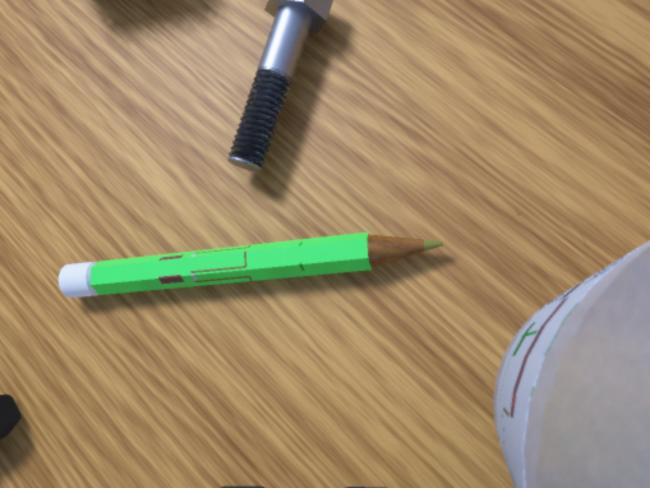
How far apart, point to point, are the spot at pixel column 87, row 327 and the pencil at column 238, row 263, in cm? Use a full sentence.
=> The distance of the spot at pixel column 87, row 327 from the pencil at column 238, row 263 is about 5.2cm.
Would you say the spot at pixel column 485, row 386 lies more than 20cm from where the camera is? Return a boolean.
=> False
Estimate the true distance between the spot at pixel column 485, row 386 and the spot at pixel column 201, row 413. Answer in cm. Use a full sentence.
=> As the crow flies, the spot at pixel column 485, row 386 to the spot at pixel column 201, row 413 is 7.2cm.
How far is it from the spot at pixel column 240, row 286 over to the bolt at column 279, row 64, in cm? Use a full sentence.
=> The distance separating the spot at pixel column 240, row 286 and the bolt at column 279, row 64 is roughly 5.8cm.
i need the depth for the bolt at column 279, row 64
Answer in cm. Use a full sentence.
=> The bolt at column 279, row 64 sits 15.5cm from the camera.
